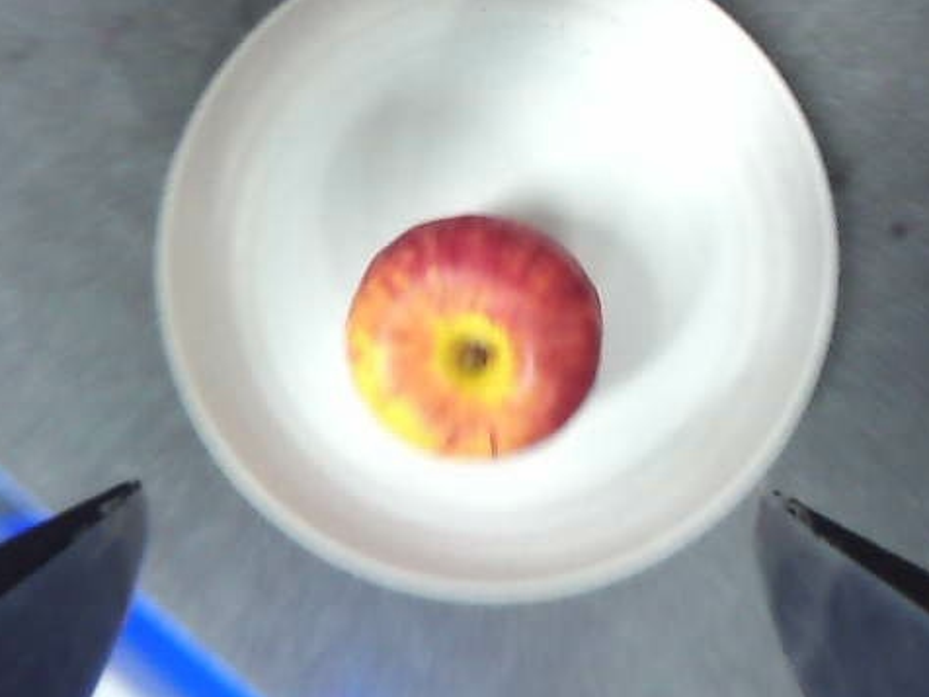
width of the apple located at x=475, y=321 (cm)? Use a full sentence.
A grasp on the apple located at x=475, y=321 requires a jaw opening of about 6.5 centimetres.
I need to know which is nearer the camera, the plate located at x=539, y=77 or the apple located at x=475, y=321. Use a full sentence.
Looking at the plate located at x=539, y=77 and the apple located at x=475, y=321, what sits nearer the lens is the apple.
